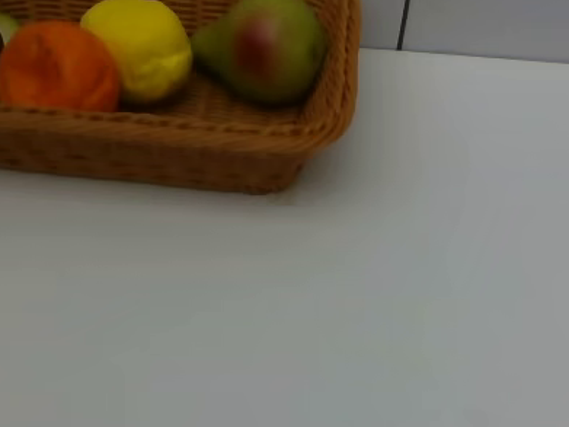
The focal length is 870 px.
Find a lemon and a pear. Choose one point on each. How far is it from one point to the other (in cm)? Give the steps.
Lemon: at (141, 31), depth ~ 54.7 cm
Pear: at (267, 48), depth ~ 54.3 cm
Difference in the image plane ~ 7.9 cm
Depth difference = 54.7 - 54.3 = 0.4 cm
Straight-line distance = sqrt(difference in the image plane**2 + depth difference**2) = sqrt(7.9**2 + 0.4**2) = 7.9 cm
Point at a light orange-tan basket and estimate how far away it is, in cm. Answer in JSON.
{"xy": [208, 140], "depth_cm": 47.2}
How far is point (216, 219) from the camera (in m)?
0.519
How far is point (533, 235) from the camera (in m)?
0.512
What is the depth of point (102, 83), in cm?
52.7
